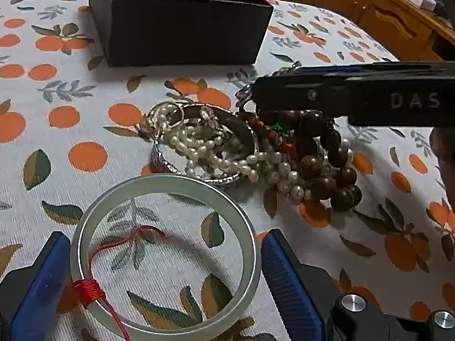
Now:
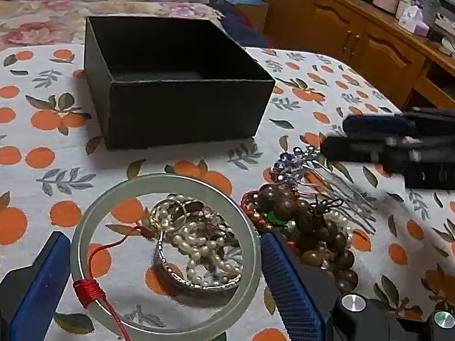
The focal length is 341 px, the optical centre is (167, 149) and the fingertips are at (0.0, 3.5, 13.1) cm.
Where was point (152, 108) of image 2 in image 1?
[153, 23]
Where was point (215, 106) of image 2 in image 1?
[214, 26]
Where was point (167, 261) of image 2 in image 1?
[165, 159]
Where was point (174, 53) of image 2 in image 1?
out of view
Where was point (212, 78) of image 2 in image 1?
out of view
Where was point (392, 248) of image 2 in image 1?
[395, 176]
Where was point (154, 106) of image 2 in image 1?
[155, 21]
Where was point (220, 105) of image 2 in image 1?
[220, 26]
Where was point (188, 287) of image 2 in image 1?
[185, 179]
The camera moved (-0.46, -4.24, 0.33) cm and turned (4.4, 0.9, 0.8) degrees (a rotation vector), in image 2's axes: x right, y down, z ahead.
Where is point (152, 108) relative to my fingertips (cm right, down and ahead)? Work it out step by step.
Same point in image 1: (153, 23)
Lens distortion: too large to triangulate
Estimated depth ≈ 23.0 cm
Right of the camera = (x - centre x) * depth / focal length = (152 - 167) * 23.0 / 341 = -1.0 cm
Down from the camera = (y - centre y) * depth / focal length = (108 - 149) * 23.0 / 341 = -2.8 cm
Offset = (right, down, depth) - fingertips = (-1.0, -2.8, 23.0) - (0.0, 3.5, 13.1) = (-1.0, -6.3, 9.9) cm
Would closing now pinch that exact spot? no
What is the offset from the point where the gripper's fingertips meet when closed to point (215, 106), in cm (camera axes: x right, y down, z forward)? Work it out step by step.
Same point in image 1: (214, 26)
Lens distortion: too large to triangulate
Estimated depth ≈ 24.6 cm
Right of the camera = (x - centre x) * depth / focal length = (215 - 167) * 24.6 / 341 = 3.5 cm
Down from the camera = (y - centre y) * depth / focal length = (106 - 149) * 24.6 / 341 = -3.1 cm
Offset = (right, down, depth) - fingertips = (3.5, -3.1, 24.6) - (0.0, 3.5, 13.1) = (3.5, -6.6, 11.5) cm
Would closing now pinch that exact spot? no
